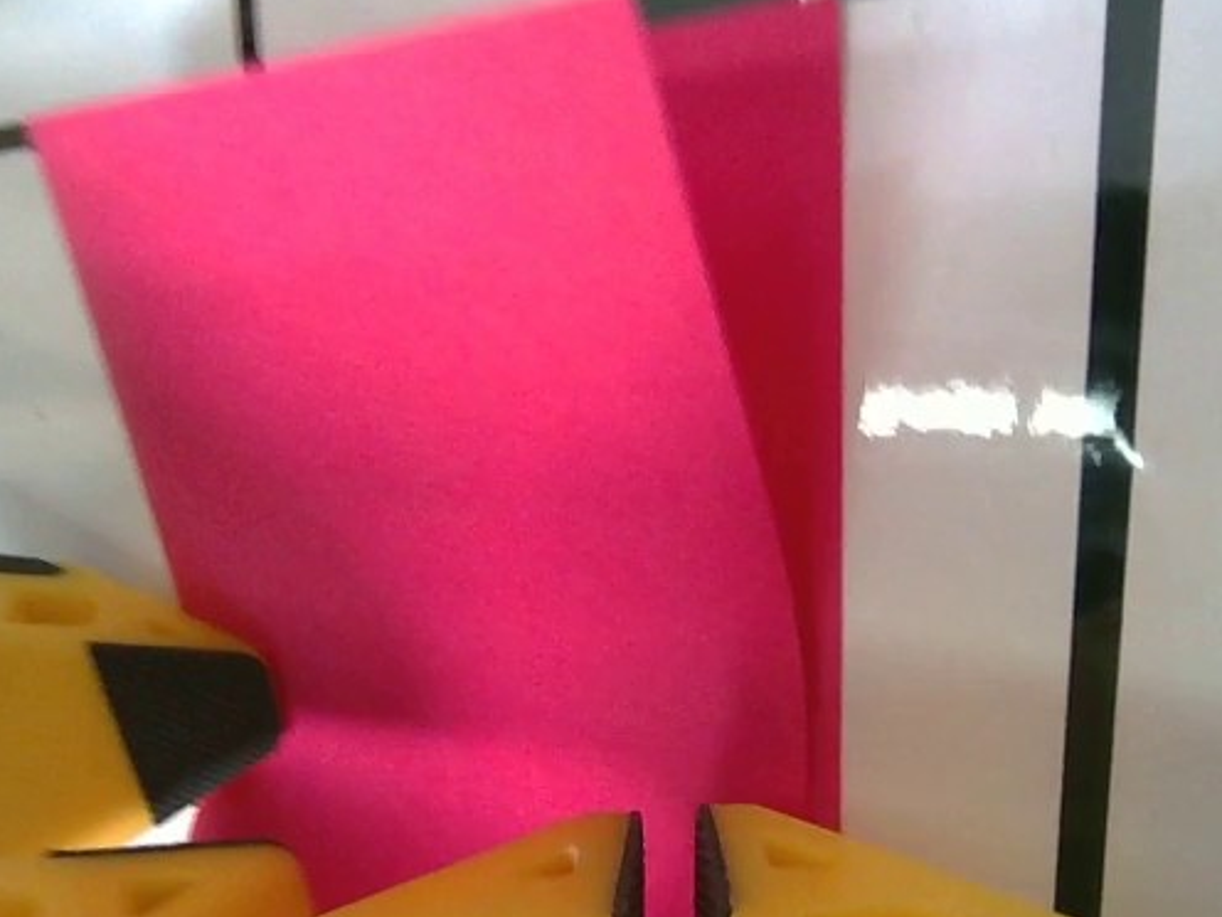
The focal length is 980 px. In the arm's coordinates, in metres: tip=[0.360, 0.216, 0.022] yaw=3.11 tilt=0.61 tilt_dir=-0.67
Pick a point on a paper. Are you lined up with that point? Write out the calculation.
Paper: at (432, 390)
Spot straight below the gripper: (719, 815)
Error right in the image ≈ -0.030 m
Error up in the image ≈ 0.045 m
Image right, in the arm's axes = (cos(yaw), sin(yaw)) = (cos(3.11), sin(3.11)) = (-1.000, 0.032)
Image up, in the arm's axes = (-sin(yaw), cos(yaw)) = (-0.032, -1.000)
Move = error right * image right + error up * image up = -0.030 * (-1.000, 0.032) + 0.045 * (-0.032, -1.000) = (0.029, -0.046) m
Goal = tip + move = (0.360, 0.216) + (0.029, -0.046) = (0.389, 0.170) m
Distance to move = sqrt(0.029^2 + (-0.046)^2) = 0.054 m
Lined up (within 0.02 m)? 0.054 >= 0.02, so no
